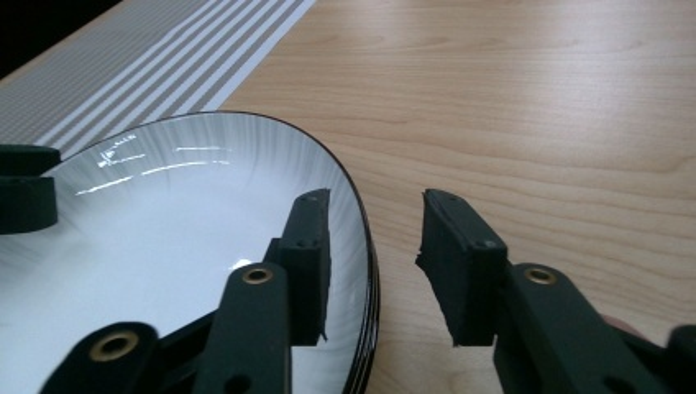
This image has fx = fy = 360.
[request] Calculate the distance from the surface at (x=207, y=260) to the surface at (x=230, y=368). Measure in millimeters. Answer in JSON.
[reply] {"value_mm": 125}
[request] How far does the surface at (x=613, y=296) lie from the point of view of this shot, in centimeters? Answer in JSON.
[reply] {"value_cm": 13.1}
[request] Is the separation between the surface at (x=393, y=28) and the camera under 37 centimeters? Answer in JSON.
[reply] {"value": true}
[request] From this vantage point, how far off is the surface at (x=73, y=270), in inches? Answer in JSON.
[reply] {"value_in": 6.6}
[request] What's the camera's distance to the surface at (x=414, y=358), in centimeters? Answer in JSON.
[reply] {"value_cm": 13.2}
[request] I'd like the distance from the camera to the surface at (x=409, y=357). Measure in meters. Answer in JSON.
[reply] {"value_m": 0.132}
